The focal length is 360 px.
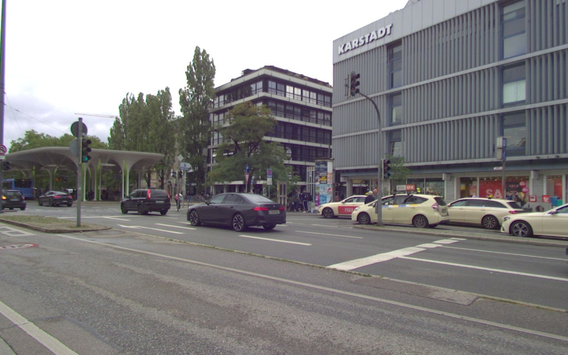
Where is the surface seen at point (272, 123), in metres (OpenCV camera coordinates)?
(-1.00, -4.36, 29.87)

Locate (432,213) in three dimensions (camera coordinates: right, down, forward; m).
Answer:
(6.54, 1.53, 15.95)

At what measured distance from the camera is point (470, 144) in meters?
33.0

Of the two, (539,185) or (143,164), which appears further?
(143,164)

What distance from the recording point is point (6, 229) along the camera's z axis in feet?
40.7

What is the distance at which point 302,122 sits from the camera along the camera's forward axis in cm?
6502

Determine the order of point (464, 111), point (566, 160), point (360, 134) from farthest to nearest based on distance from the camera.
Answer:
1. point (360, 134)
2. point (464, 111)
3. point (566, 160)

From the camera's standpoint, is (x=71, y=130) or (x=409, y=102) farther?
(x=409, y=102)

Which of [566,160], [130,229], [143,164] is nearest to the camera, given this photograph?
[130,229]

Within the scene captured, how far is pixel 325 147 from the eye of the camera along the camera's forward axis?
69754 mm

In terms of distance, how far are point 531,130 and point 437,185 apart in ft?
88.8

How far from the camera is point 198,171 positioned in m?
66.8

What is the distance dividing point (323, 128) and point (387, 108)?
29787mm

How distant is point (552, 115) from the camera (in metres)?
28.1

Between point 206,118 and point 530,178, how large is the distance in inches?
2039

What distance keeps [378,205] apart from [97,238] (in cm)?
1150

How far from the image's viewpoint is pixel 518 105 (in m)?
29.4

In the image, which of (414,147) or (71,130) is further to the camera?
(414,147)

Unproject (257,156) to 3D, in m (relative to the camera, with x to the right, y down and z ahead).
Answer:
(-2.34, -1.77, 31.59)

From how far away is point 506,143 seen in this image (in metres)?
25.0

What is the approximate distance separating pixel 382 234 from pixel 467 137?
25.1 meters

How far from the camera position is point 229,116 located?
32691 mm

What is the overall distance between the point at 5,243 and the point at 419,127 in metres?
35.2
